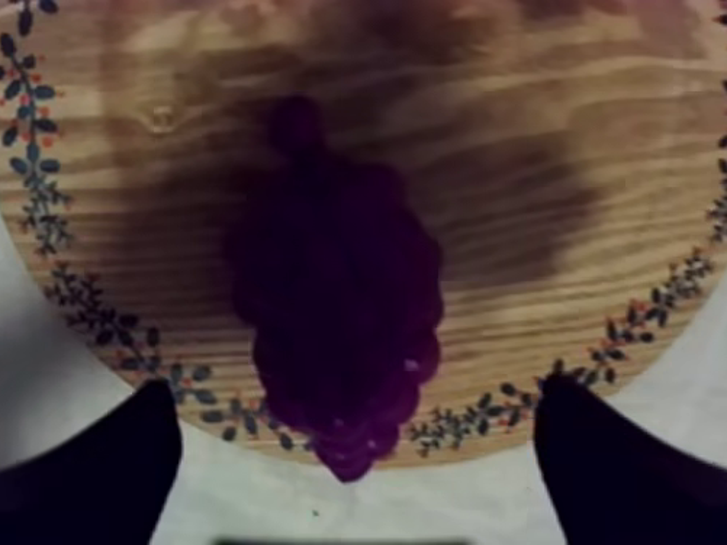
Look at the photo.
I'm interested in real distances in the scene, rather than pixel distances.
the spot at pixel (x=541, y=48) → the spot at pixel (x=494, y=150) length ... 4 centimetres.
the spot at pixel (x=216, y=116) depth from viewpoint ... 17 centimetres.
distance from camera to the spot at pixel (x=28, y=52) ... 15 centimetres.
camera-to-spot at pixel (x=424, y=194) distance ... 19 centimetres.
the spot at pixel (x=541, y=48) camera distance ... 17 centimetres.
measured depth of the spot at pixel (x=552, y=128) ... 18 centimetres.
